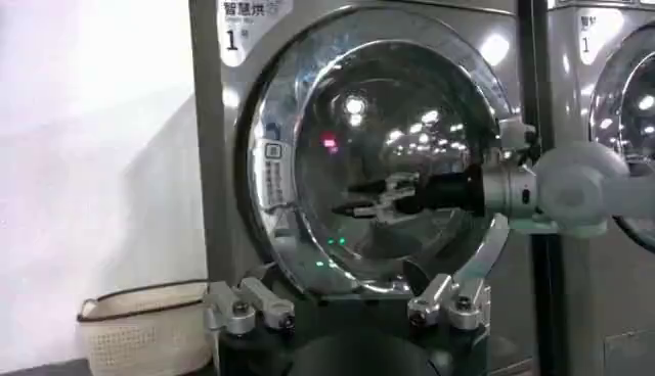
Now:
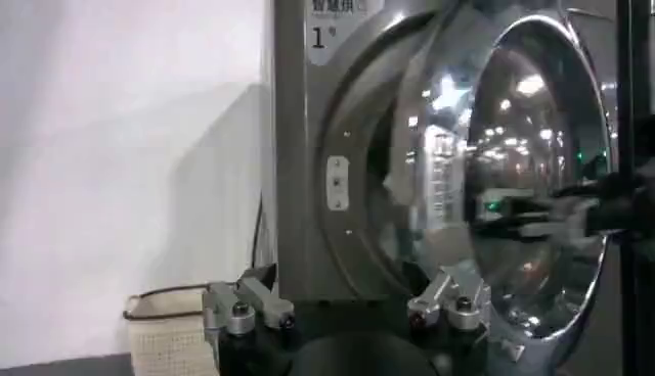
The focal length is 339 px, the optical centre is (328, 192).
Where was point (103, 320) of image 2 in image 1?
[59, 325]
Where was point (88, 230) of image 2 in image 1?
[38, 237]
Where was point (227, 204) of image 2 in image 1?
[183, 204]
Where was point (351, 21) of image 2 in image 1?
[262, 24]
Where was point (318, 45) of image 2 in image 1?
[232, 47]
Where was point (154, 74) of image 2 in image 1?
[99, 76]
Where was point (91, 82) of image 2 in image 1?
[32, 86]
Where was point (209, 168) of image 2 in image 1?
[162, 168]
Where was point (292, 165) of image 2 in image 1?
[213, 161]
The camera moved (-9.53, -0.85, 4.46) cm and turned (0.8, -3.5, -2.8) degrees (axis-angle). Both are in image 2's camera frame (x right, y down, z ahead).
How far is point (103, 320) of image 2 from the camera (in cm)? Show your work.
Same point in image 1: (59, 325)
Lens distortion: small
Corrected for the turn = (59, 325) rotated by (-0.8, 3.5, 2.8) degrees = (84, 312)
Shift in x = 84 - 103 = -19 px
Pixels from centre = 84 - 328 = -244 px
Depth = (focal length × move right - pixels from centre × move ahead) / shift = (339 × (-9.53) - (-244) × 4.46) / (-19) = (-3230.67 - (-1088.24)) / (-19) = -2142.43 / (-19) = 112.8 cm
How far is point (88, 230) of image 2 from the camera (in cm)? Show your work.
Same point in image 1: (38, 237)
Lens distortion: small
Corrected for the turn = (38, 237) rotated by (-0.8, 3.5, 2.8) degrees = (70, 226)
Shift in x = 70 - 88 = -18 px
Pixels from centre = 70 - 328 = -258 px
Depth = (focal length × move right - pixels from centre × move ahead) / shift = (339 × (-9.53) - (-258) × 4.46) / (-18) = (-3230.67 - (-1150.68)) / (-18) = -2079.99 / (-18) = 115.6 cm
